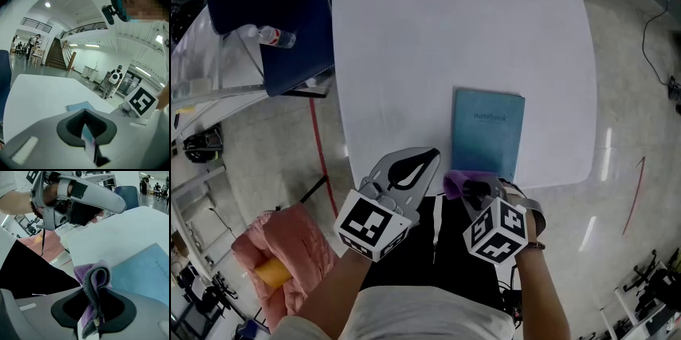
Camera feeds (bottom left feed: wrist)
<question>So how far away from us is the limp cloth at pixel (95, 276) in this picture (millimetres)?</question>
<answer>About 86 millimetres</answer>
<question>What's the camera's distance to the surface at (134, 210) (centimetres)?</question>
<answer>About 25 centimetres</answer>
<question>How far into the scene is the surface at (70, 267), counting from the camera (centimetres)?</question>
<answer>About 117 centimetres</answer>
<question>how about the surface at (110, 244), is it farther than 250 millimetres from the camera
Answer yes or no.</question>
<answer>No</answer>
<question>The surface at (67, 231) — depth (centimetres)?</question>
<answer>About 218 centimetres</answer>
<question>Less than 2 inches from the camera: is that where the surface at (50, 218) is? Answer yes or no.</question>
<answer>No</answer>
